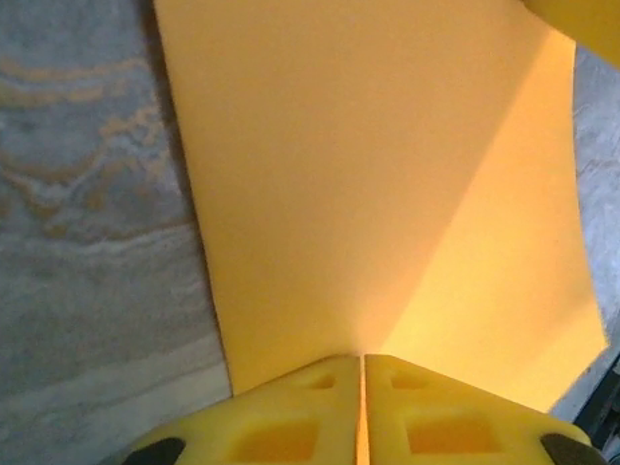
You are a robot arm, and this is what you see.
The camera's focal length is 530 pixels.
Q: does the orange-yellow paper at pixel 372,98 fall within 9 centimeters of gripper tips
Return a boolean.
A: true
